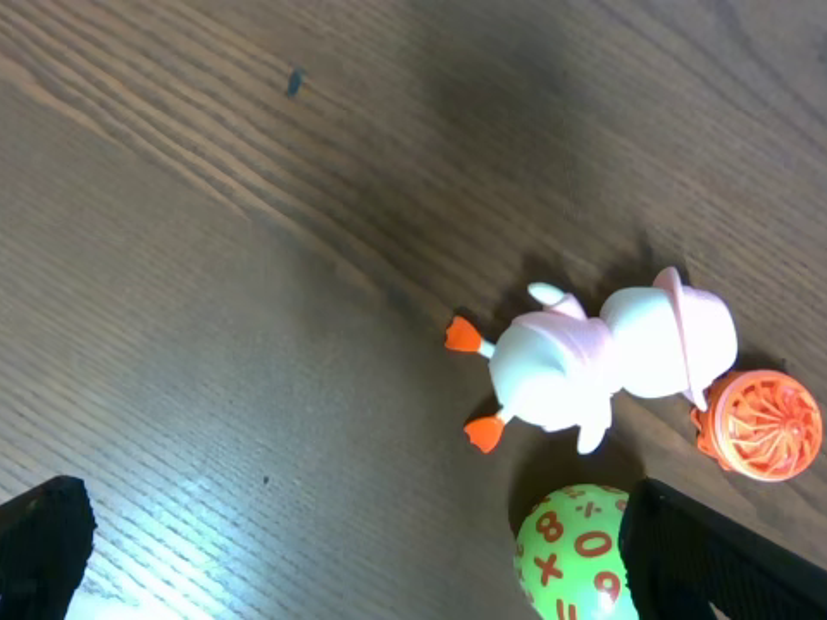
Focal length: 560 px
Q1. From where the fingers are now, what move reaches the ball? Give all three directions.
A1. That's 0.088 meters to the right, 0.114 meters down and 0.080 meters forward.

Q2. Along the direction of approach, how far does the orange spoked round toy lie ahead of the tips?
A2. Estimated 0.141 meters.

Q3. How far left or right of the fingertips is the orange spoked round toy?
A3. For the orange spoked round toy: 0.195 meters to the right.

